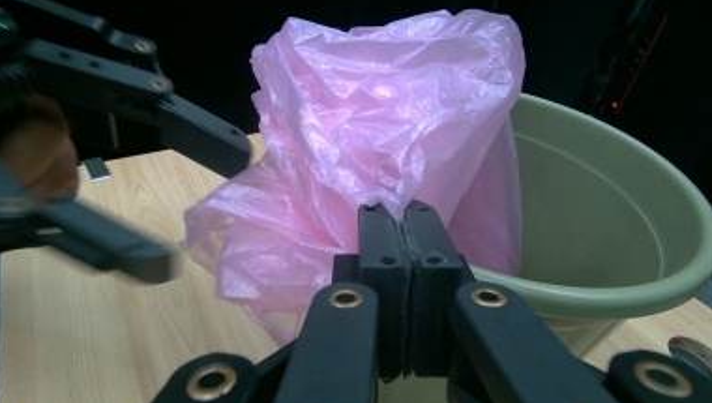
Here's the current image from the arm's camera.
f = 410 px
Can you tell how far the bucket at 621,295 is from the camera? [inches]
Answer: About 6.1 inches.
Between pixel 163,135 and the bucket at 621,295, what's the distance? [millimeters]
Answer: About 194 millimeters.
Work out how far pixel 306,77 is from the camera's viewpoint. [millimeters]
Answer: About 174 millimeters.
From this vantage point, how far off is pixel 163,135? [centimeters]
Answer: About 17.2 centimeters.
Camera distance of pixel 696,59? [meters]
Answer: About 1.428 meters.
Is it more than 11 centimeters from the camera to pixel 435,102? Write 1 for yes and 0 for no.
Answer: 1
